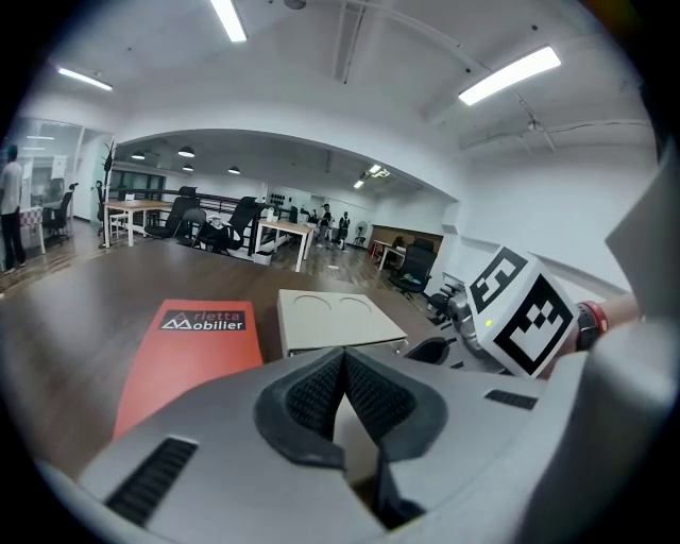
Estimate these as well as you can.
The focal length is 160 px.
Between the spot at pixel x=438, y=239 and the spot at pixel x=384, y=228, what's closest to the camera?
I'd say the spot at pixel x=438, y=239.
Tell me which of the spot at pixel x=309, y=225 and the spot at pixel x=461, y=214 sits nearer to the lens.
Looks like the spot at pixel x=461, y=214.
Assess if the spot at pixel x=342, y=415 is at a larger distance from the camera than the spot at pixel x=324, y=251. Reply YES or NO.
NO
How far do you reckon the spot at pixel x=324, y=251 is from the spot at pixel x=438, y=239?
Estimated: 313 centimetres.
